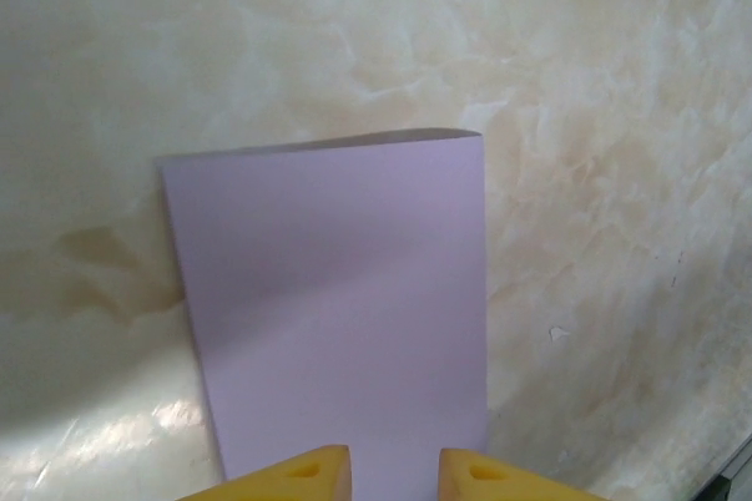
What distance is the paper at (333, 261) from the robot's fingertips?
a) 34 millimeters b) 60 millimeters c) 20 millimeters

b) 60 millimeters

